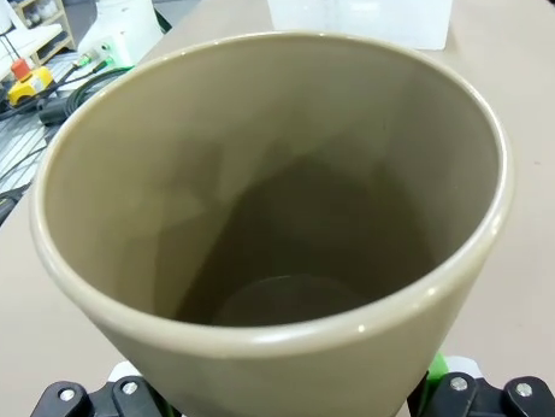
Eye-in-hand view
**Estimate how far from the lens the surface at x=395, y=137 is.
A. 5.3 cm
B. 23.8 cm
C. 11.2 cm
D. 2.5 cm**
C

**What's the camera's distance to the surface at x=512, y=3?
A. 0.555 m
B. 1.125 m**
A

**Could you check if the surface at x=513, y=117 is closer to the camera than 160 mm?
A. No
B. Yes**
A

